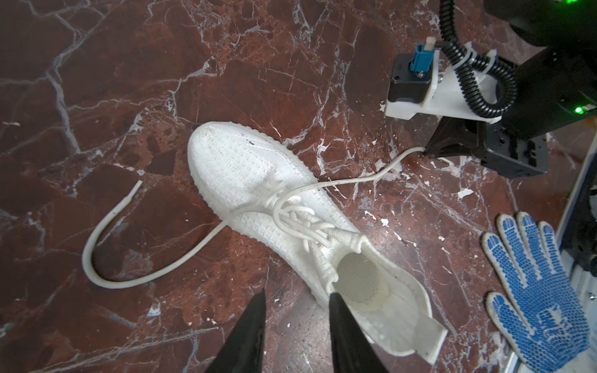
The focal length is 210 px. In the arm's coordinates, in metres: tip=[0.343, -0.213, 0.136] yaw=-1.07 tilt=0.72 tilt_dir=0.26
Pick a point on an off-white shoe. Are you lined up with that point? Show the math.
Off-white shoe: at (247, 174)
Going straight down, the gripper lands at: (269, 268)
Offset right in the image ≈ -0.025 m
Offset up in the image ≈ 0.085 m
Image right, in the arm's axes = (cos(yaw), sin(yaw)) = (cos(-1.07), sin(-1.07)) = (0.480, -0.877)
Image up, in the arm's axes = (-sin(yaw), cos(yaw)) = (0.877, 0.480)
Move = offset right × image right + offset up × image up = -0.025 × (0.480, -0.877) + 0.085 × (0.877, 0.480) = (0.063, 0.063) m
New position = tip + move = (0.343, -0.213) + (0.063, 0.063) = (0.406, -0.150) m
Distance to move = √(0.063² + 0.063²) = 0.089 m
Lined up (within 0.02 m)? 0.089 ≥ 0.02, so no
